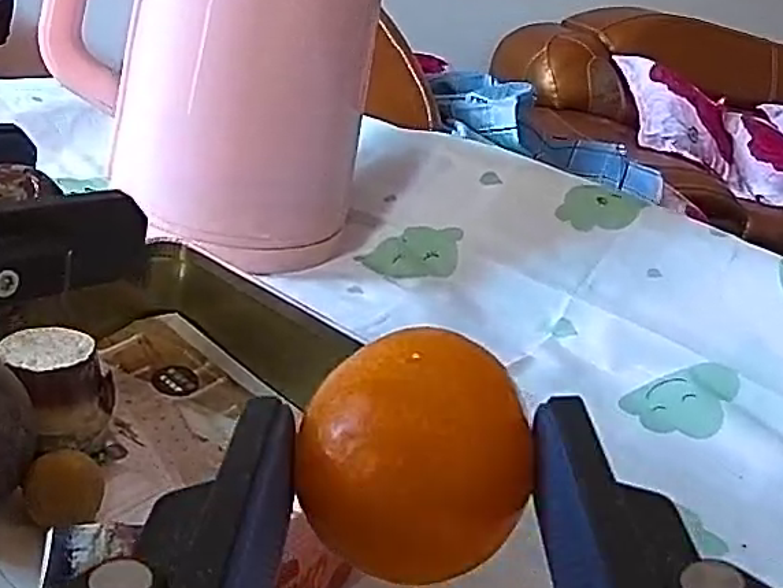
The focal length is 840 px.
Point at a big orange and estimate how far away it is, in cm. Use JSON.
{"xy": [415, 448], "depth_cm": 10.9}
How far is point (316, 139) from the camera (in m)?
0.431
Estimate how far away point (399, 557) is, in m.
0.108
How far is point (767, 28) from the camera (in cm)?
327.4
